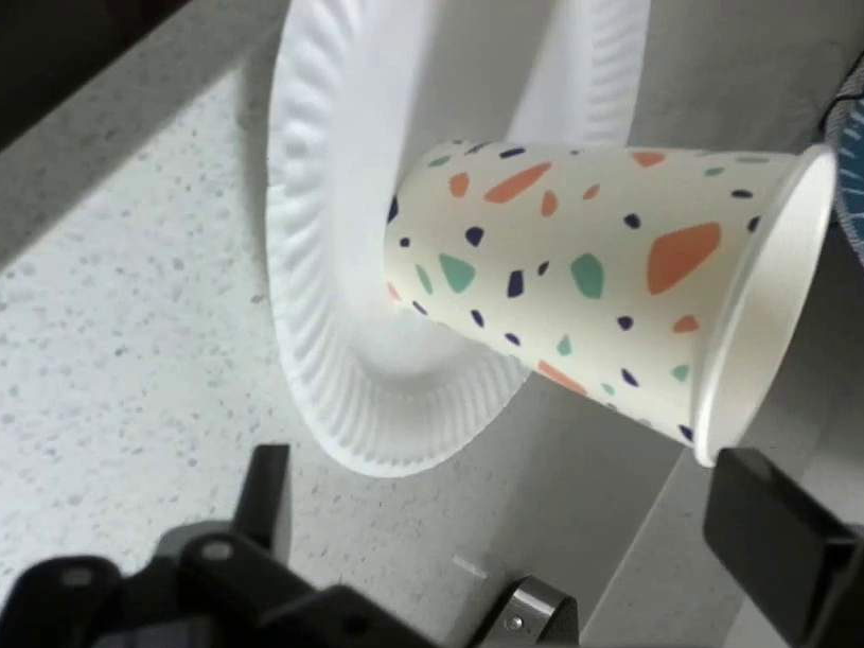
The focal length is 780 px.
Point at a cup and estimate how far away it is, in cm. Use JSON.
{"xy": [616, 261], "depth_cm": 19.7}
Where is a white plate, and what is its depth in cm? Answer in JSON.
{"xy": [404, 75], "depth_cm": 23.0}
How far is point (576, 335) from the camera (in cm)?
20.8
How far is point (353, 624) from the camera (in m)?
0.090
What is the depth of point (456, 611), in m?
0.431
